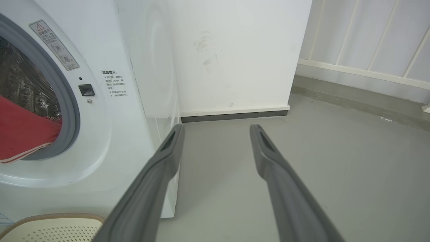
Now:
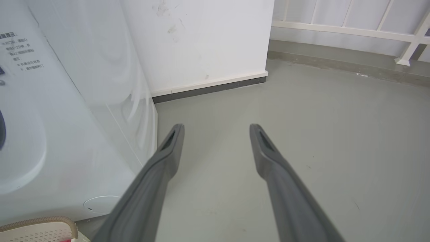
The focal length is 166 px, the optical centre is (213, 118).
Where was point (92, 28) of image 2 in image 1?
[155, 64]
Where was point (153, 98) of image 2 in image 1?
[182, 118]
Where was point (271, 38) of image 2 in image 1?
[296, 74]
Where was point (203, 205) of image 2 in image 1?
[217, 225]
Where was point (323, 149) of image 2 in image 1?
[339, 190]
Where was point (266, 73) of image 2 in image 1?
[288, 107]
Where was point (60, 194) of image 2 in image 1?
[100, 192]
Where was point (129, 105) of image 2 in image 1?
[167, 125]
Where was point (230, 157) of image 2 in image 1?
[247, 183]
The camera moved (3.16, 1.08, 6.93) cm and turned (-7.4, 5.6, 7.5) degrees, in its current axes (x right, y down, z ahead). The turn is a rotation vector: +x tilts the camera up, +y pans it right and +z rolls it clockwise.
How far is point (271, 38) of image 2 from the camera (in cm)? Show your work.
Match in image 1: (296, 74)
Lens distortion: small
With the camera's turn undone = (296, 74) rotated by (7.4, -5.6, -7.5) degrees = (272, 43)
Disparity in y = 43 - 38 = 5 px, too small to triangulate
Depth by eye ≈ 146.2 cm
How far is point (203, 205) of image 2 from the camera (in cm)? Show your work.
Match in image 1: (217, 225)
Lens distortion: small
With the camera's turn undone = (217, 225) rotated by (7.4, -5.6, -7.5) degrees = (213, 196)
Disparity in x = 213 - 203 = 10 px
Pixels from centre = 213 - 213 = 0 px
Depth = (focal length · move right - pixels from centre · move ahead) / disparity = (166 · 3.16 - 0 · 6.93) / 10 = (524.56 - 0) / 10 = 524.56 / 10 = 52.5 cm
